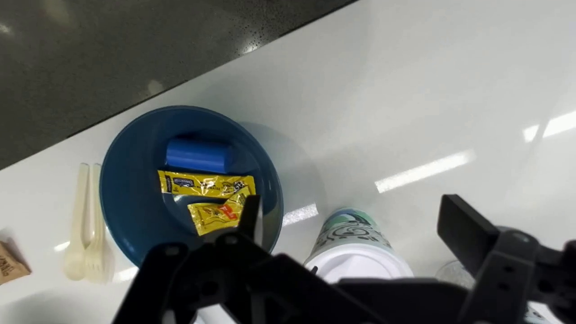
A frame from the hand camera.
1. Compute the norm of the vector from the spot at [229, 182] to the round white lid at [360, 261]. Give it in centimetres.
Approximately 16.2 centimetres
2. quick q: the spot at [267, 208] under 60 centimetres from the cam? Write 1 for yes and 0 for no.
1
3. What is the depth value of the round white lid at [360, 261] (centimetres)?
Approximately 24.3 centimetres
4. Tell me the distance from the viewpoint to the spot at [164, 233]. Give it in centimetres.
Approximately 36.0 centimetres
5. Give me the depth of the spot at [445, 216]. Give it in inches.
Approximately 6.0 inches
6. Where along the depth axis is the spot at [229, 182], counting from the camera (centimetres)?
Approximately 34.4 centimetres
